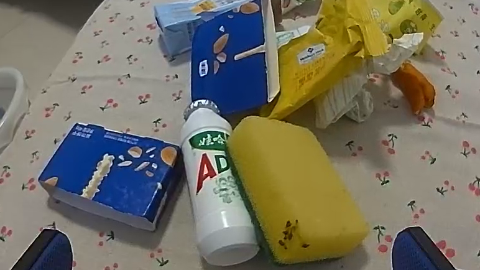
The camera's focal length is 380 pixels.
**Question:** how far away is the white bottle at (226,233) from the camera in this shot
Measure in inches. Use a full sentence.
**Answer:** The white bottle at (226,233) appears at a camera distance of 8 in.

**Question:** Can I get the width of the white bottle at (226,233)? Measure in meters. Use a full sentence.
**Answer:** The white bottle at (226,233) has a width of 0.03 m.

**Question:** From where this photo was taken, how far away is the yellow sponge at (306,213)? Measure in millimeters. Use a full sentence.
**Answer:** Seen from the camera, the yellow sponge at (306,213) lies at a depth of 185 mm.

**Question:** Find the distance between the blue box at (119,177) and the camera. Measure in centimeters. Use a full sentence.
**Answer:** The blue box at (119,177) appears at a camera distance of 24 cm.

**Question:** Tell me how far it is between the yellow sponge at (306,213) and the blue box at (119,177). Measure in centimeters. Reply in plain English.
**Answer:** Straight-line distance, the yellow sponge at (306,213) to the blue box at (119,177): 12 cm.

